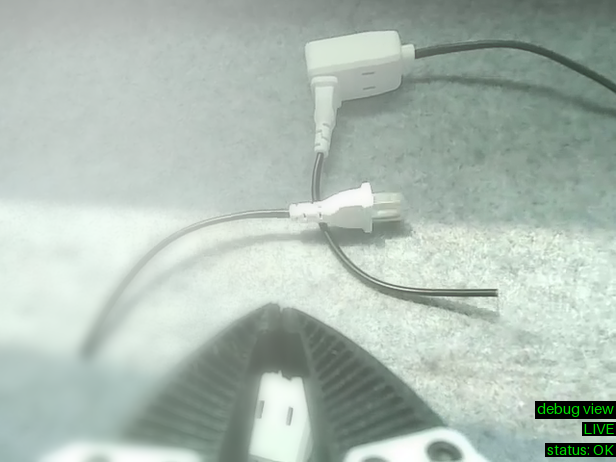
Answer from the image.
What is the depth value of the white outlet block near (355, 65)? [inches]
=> 8.4 inches.
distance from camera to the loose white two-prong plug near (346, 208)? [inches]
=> 7.7 inches.
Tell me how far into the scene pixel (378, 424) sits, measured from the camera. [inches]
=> 3.3 inches.
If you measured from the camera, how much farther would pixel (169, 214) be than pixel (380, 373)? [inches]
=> 5.2 inches.
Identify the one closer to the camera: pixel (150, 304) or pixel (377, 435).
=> Pixel (377, 435).
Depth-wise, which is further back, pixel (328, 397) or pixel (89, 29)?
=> Pixel (89, 29).
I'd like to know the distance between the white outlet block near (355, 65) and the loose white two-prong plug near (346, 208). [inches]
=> 2.9 inches.
